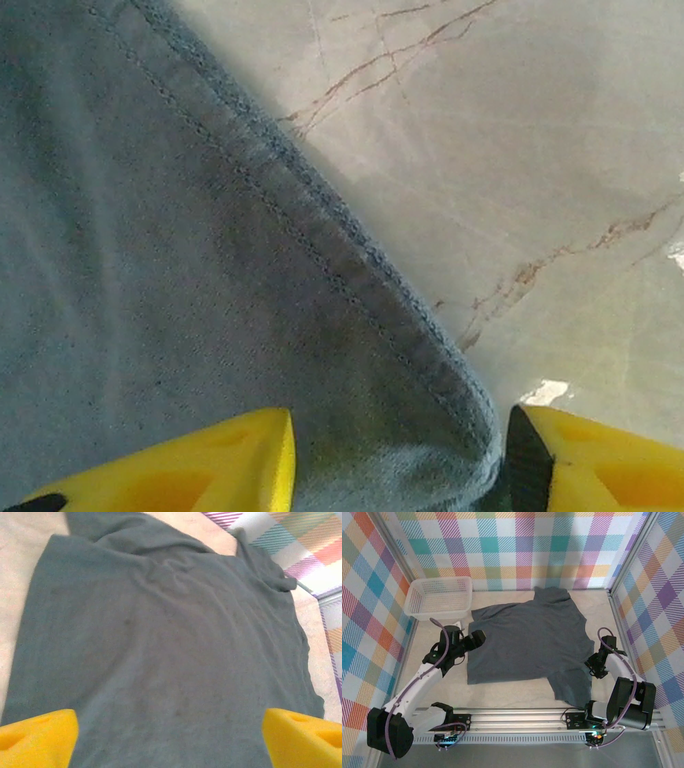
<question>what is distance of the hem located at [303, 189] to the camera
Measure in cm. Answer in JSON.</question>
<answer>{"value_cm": 9.8}</answer>
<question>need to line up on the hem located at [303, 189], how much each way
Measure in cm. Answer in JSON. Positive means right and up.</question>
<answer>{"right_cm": -1.8, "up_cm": 3.6}</answer>
